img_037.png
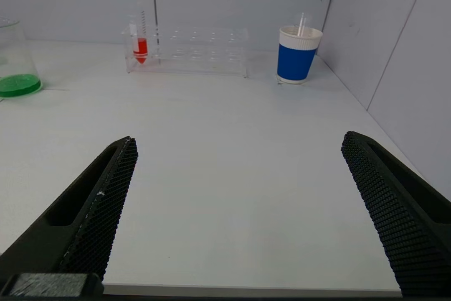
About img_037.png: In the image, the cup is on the right.
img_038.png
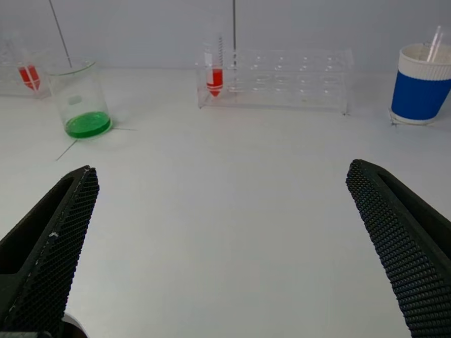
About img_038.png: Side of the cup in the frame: left.
